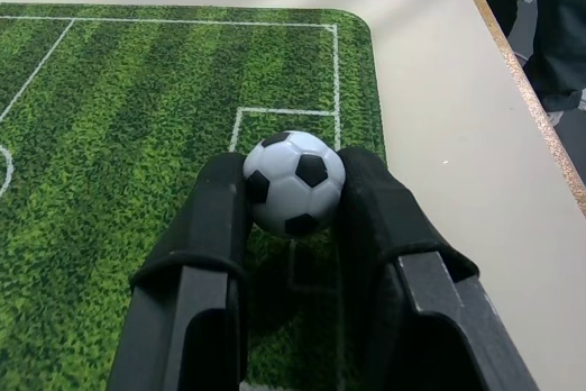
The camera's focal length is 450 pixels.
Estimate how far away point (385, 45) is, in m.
0.156
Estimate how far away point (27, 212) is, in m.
0.112
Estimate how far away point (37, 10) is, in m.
0.192
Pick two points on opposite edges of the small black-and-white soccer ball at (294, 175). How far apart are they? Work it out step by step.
Actual span ≈ 2.1 cm
Endpoints: (285, 132), (307, 234)
Span in pixels = sqrt((307 - 285)^2 + (234 - 132)^2) = 104 px
